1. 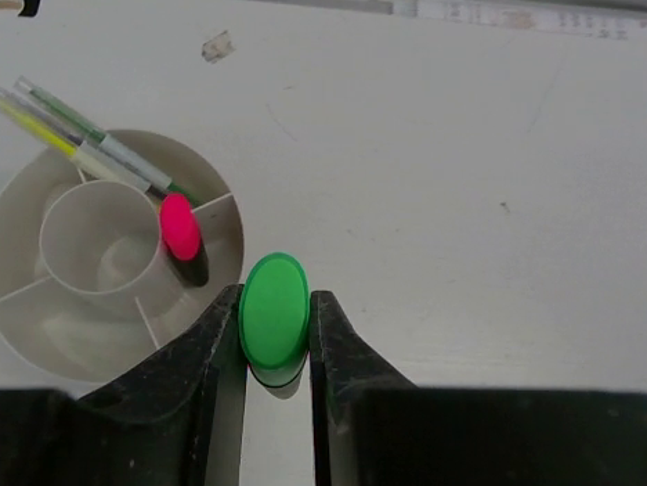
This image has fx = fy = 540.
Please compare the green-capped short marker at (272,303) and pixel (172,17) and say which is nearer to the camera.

The green-capped short marker at (272,303).

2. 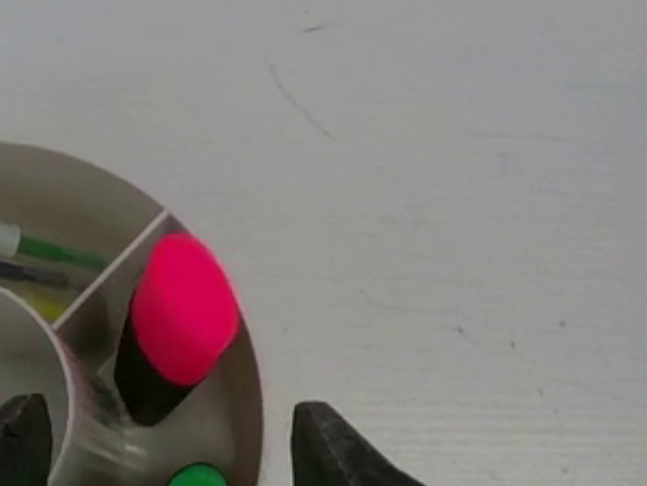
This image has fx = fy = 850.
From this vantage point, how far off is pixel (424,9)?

Approximately 13.8 inches.

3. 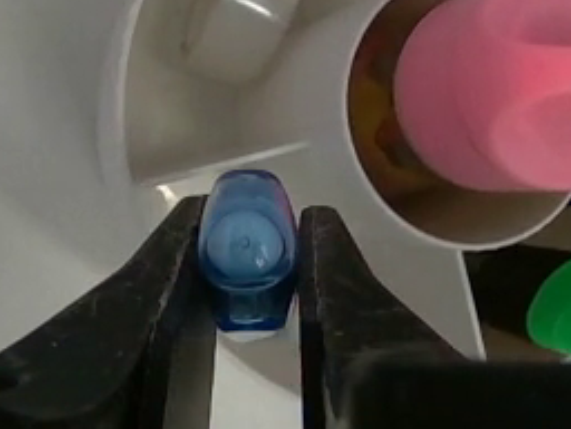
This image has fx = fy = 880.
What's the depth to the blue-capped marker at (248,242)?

Approximately 4.9 inches.

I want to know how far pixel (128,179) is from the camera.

Approximately 7.7 inches.

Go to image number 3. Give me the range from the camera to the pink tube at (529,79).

Approximately 5.8 inches.

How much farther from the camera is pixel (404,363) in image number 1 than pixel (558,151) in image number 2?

2.0 inches.

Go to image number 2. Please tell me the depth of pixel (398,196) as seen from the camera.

Approximately 12.8 inches.

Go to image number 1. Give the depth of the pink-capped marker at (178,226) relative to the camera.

Approximately 10.6 inches.

